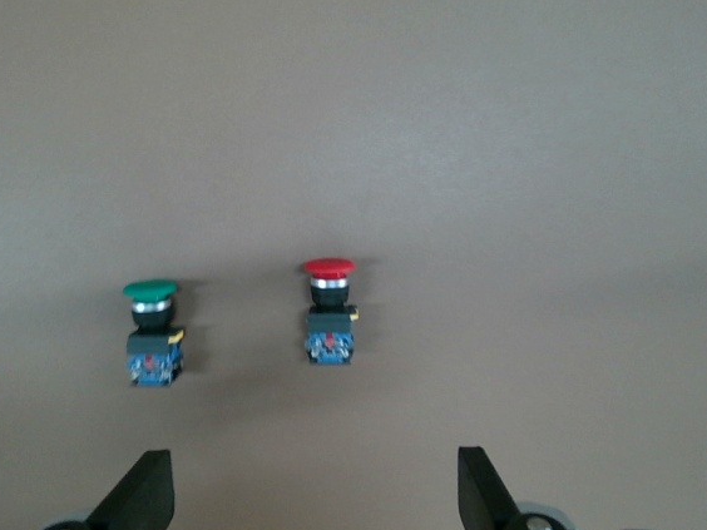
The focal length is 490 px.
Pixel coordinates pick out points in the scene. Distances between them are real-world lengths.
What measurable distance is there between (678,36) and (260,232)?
350 mm

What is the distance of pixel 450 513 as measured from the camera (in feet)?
1.351

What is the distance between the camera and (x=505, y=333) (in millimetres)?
394

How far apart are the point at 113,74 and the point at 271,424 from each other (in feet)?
0.994

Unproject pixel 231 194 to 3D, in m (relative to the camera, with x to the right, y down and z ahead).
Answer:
(-0.096, -0.055, 0.380)

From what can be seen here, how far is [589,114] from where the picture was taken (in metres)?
0.375

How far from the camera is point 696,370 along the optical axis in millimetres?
399

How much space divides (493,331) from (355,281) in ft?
0.392

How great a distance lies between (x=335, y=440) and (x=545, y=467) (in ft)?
0.594

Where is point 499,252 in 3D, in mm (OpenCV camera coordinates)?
(116, -10, 387)

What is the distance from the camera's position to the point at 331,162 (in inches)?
14.88

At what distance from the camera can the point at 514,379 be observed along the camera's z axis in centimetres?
39.9

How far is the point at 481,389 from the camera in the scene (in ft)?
1.310

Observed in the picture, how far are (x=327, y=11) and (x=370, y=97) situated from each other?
0.069 metres

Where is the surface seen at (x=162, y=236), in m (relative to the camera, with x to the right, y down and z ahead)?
(-0.152, -0.023, 0.383)

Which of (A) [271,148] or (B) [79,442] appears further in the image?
(B) [79,442]

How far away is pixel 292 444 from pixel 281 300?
12.4 centimetres

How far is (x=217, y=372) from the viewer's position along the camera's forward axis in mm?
396

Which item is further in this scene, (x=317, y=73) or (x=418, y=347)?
(x=418, y=347)

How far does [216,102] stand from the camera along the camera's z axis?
37.2 cm
